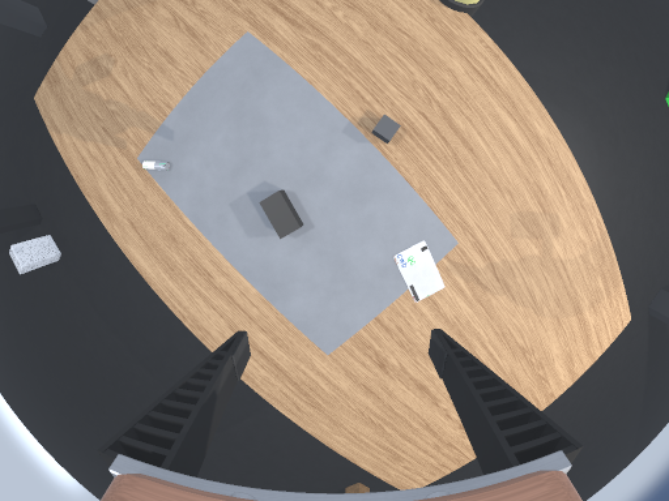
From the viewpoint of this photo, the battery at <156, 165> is 40.1 centimeters away.
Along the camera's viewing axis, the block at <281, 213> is 39.3 centimeters out.
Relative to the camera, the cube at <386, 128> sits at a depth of 37.0 centimeters.
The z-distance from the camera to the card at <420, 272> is 43.9 centimeters.
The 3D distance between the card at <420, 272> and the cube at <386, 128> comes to 21.8 centimeters.
